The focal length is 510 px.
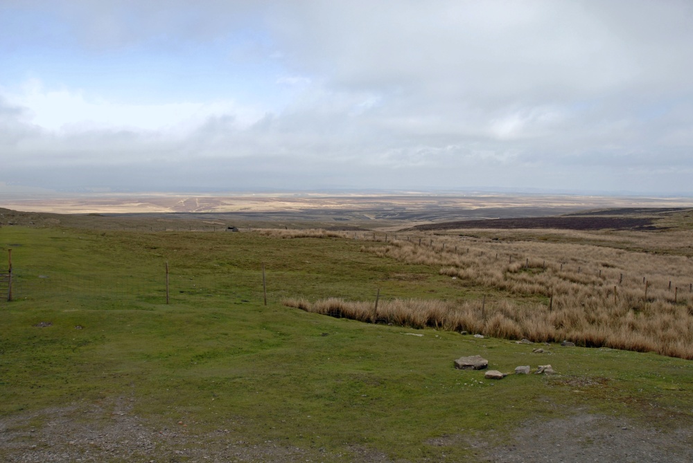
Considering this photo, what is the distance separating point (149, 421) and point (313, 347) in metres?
5.68

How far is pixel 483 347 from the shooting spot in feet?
45.4

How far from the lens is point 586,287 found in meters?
25.8

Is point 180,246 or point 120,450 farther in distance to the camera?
point 180,246

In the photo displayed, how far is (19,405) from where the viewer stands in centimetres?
793

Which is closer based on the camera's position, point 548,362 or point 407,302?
point 548,362

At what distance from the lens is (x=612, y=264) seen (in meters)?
37.2

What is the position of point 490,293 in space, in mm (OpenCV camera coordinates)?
(7223, 3133, 25578)

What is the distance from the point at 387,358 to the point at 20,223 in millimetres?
41627

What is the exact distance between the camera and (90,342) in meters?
12.0

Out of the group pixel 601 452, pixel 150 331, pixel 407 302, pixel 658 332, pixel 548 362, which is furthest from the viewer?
pixel 407 302

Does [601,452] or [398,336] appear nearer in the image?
[601,452]

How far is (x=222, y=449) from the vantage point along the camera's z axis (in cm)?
639

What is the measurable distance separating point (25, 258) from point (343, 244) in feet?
70.9

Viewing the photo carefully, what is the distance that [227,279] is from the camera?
2481cm

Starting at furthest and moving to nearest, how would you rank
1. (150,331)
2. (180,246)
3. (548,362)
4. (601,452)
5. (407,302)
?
(180,246) > (407,302) > (150,331) > (548,362) > (601,452)

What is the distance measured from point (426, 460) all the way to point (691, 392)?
5291 mm

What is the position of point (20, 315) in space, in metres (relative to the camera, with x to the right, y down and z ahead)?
(-8.62, 2.23, 13.46)

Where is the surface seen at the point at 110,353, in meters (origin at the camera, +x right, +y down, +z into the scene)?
(-5.21, 2.69, 11.23)

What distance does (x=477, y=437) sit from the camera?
6.74m

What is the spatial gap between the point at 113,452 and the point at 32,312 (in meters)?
9.54

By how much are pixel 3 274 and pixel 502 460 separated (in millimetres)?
20247

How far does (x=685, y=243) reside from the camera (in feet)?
178
